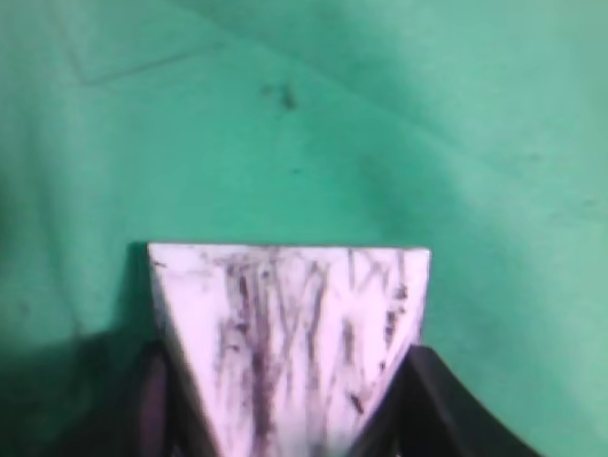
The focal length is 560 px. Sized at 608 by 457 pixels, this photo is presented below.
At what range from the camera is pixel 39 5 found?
0.109m

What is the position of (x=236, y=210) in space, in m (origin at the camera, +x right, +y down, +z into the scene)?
(-0.015, -0.004, 0.125)

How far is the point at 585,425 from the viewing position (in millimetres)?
157

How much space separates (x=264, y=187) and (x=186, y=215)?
0.060 ft

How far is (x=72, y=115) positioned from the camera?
11.7 cm

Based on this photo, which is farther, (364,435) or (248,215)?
(248,215)

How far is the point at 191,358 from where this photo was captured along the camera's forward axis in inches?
3.80

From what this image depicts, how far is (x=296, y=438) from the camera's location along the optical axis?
0.302 feet

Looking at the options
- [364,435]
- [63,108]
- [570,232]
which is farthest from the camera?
[570,232]

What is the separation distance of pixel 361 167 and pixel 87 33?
0.063 meters

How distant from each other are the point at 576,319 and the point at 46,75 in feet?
0.446

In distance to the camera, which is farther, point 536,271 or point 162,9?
point 536,271

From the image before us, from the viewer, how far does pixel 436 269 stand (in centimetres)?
13.6

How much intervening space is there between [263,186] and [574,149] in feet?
0.234

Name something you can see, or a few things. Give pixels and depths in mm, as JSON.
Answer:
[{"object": "pyramid", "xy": [287, 357], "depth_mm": 96}]

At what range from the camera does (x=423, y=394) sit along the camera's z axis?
9.1 centimetres

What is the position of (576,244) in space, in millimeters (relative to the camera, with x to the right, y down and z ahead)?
(65, 4, 138)

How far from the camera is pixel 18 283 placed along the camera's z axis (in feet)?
0.406
